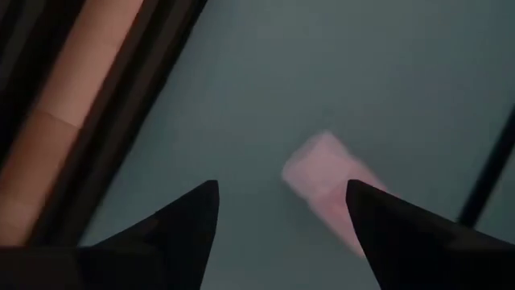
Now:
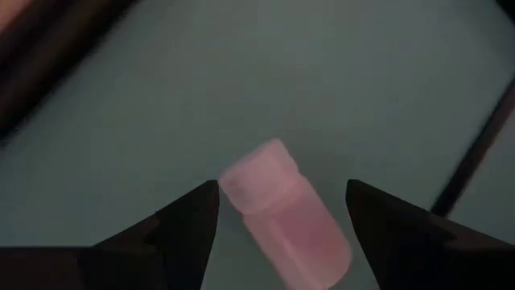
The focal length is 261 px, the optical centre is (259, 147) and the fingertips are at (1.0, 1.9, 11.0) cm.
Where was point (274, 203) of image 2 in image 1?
[334, 188]
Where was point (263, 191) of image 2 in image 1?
[323, 179]
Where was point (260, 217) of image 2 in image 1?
[324, 200]
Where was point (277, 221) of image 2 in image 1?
[338, 202]
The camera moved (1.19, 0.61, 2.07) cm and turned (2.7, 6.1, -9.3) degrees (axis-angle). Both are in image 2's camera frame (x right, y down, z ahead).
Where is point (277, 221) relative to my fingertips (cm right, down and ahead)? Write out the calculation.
Match in image 1: (338, 202)
Lens distortion: small
Without the rotation = (338, 202) rotated by (-2.7, -6.1, 9.3) degrees = (299, 223)
Shift in x = 299 − 277 = 22 px
Pixels from centre = 299 − 259 = 40 px
Depth = (focal length × move right − pixels from centre × move ahead) ÷ shift = (261 × 1.19 − 40 × 2.07) ÷ 22 = (310.59 − 82.8) ÷ 22 = 227.79 ÷ 22 = 10.4 cm
Right of the camera = (x − centre x) × depth ÷ focal length = (277 − 259) × 10.4 ÷ 261 = 0.7 cm
Down from the camera = (y − centre y) × depth ÷ focal length = (221 − 147) × 10.4 ÷ 261 = 2.9 cm
From the fingertips = (right, down, depth) − fingertips = (0.7, 2.9, 10.4) − (1.0, 1.9, 11.0) = (-0.3, 1.0, -0.6) cm
Between the fingers? yes
